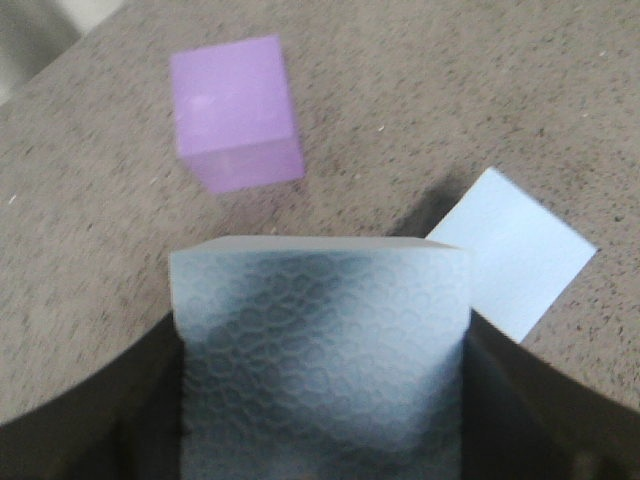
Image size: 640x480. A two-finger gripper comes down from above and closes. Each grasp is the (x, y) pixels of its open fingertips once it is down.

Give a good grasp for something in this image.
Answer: [[173, 133], [314, 109]]

